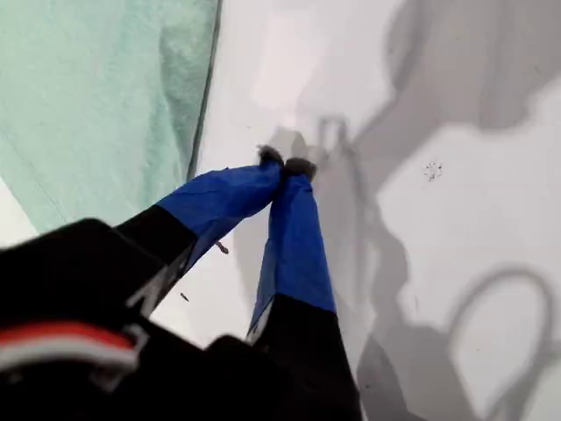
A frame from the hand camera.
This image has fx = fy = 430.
**Question:** What's the z-distance of pixel (314, 128) from the camera?
Options: 9.2 cm | 32.8 cm | 17.4 cm | 62.1 cm
**Answer:** 17.4 cm

**Question:** I want to know how far pixel (445, 159) is from the camera.
Options: 8.3 cm | 14.8 cm
**Answer:** 14.8 cm

**Question:** Quick one: pixel (195, 150) or pixel (367, 189), which is farther out from the camera?
Options: pixel (195, 150) | pixel (367, 189)
**Answer:** pixel (195, 150)

**Question:** Compute the norm of the vector from pixel (252, 274) to pixel (319, 119).
Options: 5.3 cm | 8.9 cm
**Answer:** 8.9 cm

**Question:** How far off is pixel (368, 120) from whoever took this picture?
Options: 16.0 cm | 26.5 cm | 9.7 cm
**Answer:** 16.0 cm

**Question:** What's the depth of pixel (252, 274) in this frame?
Options: 33.1 cm | 21.9 cm
**Answer:** 21.9 cm

**Question:** Estimate the real-world distance between pixel (445, 159) and pixel (314, 128).
Options: 13.7 cm | 8.4 cm | 5.2 cm | 3.2 cm
**Answer:** 5.2 cm

